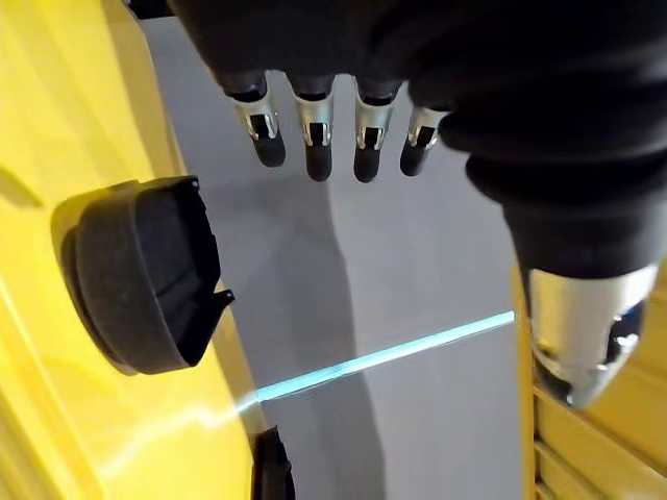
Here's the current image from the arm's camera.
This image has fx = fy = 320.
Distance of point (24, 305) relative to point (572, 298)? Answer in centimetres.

About 23.3 centimetres

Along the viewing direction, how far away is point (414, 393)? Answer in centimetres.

About 106.9 centimetres

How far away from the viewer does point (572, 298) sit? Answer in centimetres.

About 6.8 centimetres

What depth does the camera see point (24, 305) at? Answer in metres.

About 0.167 metres

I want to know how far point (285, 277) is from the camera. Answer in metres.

About 0.858 metres

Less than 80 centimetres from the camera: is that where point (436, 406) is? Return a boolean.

False

